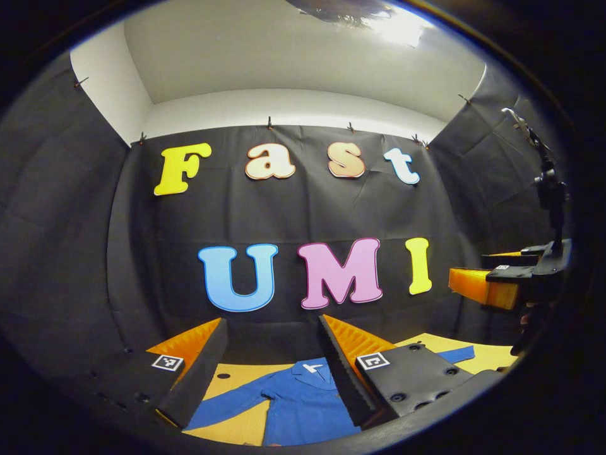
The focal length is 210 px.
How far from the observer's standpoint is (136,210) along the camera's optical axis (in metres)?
0.714

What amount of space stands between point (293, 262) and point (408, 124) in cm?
190.5

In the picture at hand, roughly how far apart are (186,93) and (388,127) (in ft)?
6.192

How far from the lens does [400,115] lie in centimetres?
159.4

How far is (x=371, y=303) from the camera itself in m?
0.831

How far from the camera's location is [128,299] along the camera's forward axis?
0.579 meters

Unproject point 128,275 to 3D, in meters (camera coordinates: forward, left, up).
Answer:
(0.618, 0.758, -0.241)

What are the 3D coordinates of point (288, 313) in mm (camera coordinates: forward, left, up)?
(754, 50, -395)

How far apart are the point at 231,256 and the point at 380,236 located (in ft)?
2.131

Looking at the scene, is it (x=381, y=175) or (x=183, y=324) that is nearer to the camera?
(x=183, y=324)

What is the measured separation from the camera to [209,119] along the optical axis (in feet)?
4.000

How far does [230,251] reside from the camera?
75.2 centimetres

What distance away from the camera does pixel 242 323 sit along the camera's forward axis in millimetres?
720

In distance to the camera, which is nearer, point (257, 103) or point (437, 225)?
point (437, 225)

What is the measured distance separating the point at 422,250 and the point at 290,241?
2.209ft

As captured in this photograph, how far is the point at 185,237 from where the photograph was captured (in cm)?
74.1

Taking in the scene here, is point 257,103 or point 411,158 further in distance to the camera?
point 257,103
